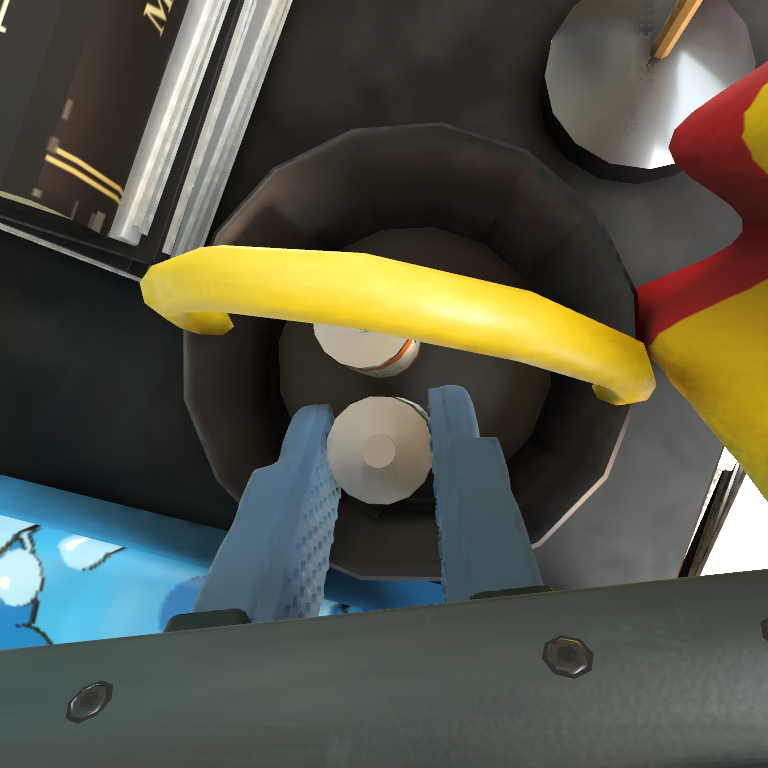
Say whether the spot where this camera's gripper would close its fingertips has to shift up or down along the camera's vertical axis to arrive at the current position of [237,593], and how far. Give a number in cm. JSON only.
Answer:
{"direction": "down", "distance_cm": 2.1}

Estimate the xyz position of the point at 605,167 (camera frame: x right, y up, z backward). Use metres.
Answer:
(0.072, 0.070, -0.180)

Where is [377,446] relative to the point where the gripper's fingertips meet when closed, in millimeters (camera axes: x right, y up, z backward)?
(-2, -3, 21)

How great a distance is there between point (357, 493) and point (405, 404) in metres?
0.024

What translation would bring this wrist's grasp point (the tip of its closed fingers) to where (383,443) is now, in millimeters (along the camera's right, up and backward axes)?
(0, -2, 22)

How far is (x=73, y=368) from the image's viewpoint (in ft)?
0.676

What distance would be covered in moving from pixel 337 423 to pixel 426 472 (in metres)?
0.024

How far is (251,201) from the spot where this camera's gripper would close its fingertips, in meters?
0.072

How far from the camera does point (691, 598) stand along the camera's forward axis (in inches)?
2.28

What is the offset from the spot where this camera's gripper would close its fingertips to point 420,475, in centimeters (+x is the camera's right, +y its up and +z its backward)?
(0.8, -1.0, 2.1)

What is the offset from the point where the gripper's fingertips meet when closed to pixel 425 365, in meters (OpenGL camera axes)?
(0.014, 0.018, -0.037)

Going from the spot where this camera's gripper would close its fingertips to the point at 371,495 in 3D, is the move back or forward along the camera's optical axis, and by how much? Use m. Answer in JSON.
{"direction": "back", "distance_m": 0.020}

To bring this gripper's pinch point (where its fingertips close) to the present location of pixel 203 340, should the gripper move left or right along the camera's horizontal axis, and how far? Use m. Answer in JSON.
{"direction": "left", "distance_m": 0.052}

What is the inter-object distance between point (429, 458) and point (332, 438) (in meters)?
0.024

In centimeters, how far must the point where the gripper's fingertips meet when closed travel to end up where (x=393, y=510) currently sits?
4.0

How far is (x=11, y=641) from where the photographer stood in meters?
0.156

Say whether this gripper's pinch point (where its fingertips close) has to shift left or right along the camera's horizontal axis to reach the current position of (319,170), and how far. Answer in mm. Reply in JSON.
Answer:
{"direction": "left", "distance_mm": 19}

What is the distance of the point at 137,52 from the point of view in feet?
0.481

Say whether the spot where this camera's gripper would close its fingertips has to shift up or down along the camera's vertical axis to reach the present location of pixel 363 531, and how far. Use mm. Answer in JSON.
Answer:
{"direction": "down", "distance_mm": 32}

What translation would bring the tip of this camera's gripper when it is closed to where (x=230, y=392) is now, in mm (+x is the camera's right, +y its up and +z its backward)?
(-47, 9, -16)
